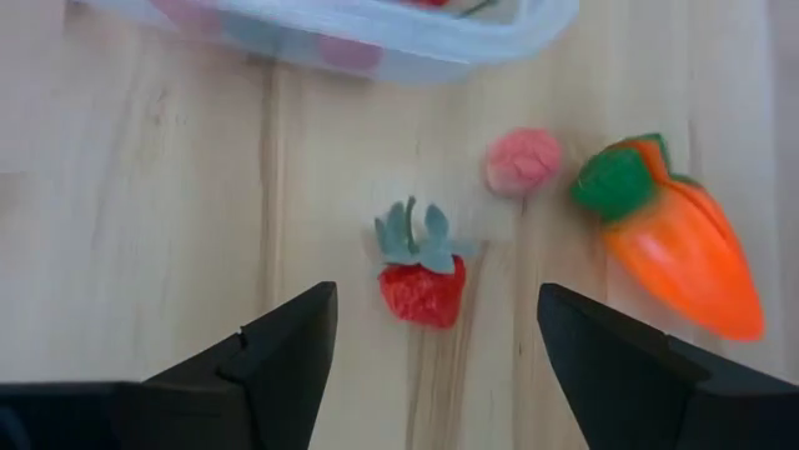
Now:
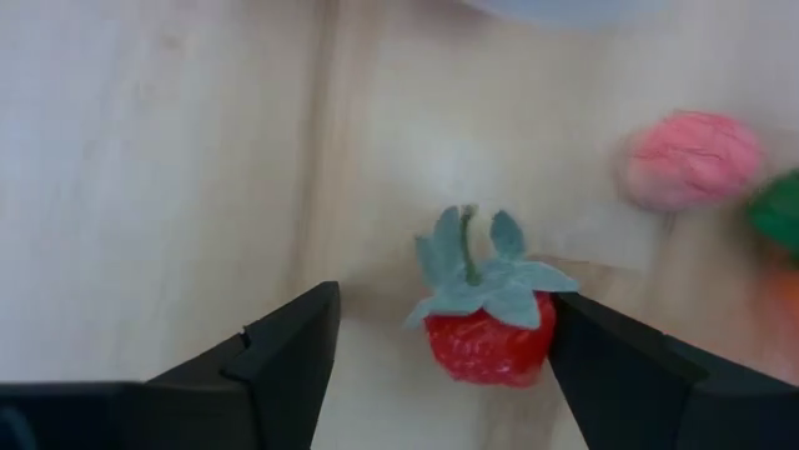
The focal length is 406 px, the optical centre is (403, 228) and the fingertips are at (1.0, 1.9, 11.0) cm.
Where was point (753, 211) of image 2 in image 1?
[573, 190]
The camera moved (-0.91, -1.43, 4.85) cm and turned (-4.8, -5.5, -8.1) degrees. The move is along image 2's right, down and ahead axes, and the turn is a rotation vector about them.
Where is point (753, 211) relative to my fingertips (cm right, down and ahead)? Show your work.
In image 1: (573, 190)
Lens distortion: small
Without the rotation = (573, 190) rotated by (4.8, 5.5, 8.1) degrees = (629, 182)
Parallax in x = 629 - 753 = -124 px
Pixels from centre = 629 - 403 = 226 px
Depth = (focal length × move right - pixels from centre × move ahead) / parallax = (406 × (-0.91) - 226 × 4.85) / (-124) = (-369.46 - 1096.1) / (-124) = -1465.56 / (-124) = 11.8 cm
Right of the camera = (x - centre x) × depth / focal length = (753 - 403) × 11.8 / 406 = 10.2 cm
Down from the camera = (y - centre y) × depth / focal length = (211 - 228) × 11.8 / 406 = -0.5 cm
Offset = (right, down, depth) - fingertips = (10.2, -0.5, 11.8) - (1.0, 1.9, 11.0) = (9.2, -2.4, 0.8) cm
Would the fingertips close on that exact spot? no
